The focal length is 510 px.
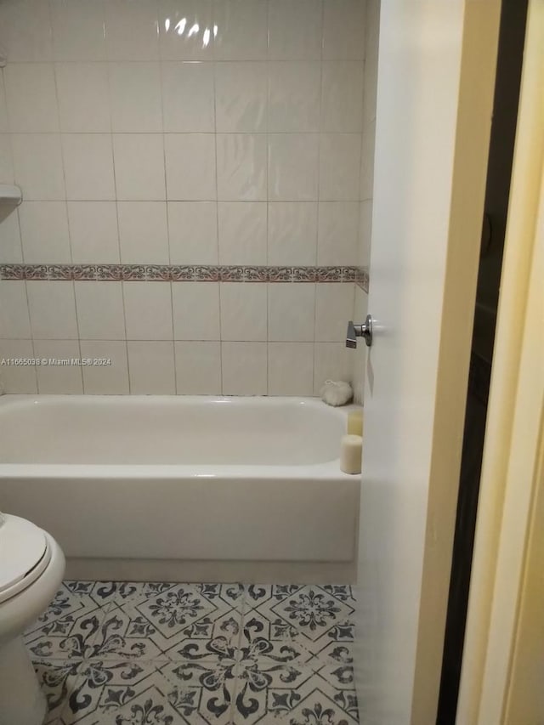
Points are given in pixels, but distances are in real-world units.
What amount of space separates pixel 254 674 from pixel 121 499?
695mm

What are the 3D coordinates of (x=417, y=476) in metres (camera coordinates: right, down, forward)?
(0.19, 0.15, 0.66)

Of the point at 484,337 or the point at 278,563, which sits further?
the point at 278,563

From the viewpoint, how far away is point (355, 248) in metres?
2.27

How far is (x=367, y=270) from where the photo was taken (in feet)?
6.61

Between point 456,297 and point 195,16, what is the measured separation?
2085mm

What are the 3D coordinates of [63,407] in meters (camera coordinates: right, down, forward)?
(-0.99, 0.21, 2.42)

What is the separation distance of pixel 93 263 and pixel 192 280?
0.45 metres

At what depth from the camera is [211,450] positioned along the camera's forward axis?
2434mm

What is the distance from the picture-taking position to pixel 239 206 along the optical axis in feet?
7.36

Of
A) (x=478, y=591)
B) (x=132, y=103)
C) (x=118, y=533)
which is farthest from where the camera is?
(x=132, y=103)

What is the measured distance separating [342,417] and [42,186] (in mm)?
1656

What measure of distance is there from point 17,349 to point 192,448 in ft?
3.13

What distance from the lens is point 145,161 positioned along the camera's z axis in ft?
7.25

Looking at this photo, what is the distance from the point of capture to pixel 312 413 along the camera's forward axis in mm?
2357

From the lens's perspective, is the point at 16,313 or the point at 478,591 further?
the point at 16,313

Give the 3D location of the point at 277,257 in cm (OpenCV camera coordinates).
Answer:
(2, -47, 229)

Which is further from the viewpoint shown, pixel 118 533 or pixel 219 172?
pixel 219 172

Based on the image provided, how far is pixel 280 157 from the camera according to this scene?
2.18 metres

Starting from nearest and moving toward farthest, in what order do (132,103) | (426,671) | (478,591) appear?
(478,591)
(426,671)
(132,103)

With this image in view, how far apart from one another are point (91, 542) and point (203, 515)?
41cm

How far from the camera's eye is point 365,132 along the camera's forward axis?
2078mm

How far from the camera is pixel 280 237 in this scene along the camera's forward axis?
2.27 meters
